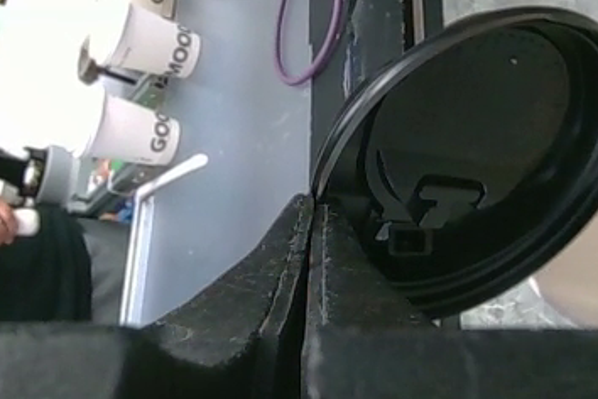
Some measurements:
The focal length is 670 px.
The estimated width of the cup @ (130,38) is 7.3 cm.
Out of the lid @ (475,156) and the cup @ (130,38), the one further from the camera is the cup.
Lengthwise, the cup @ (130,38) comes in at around 13.5 cm.
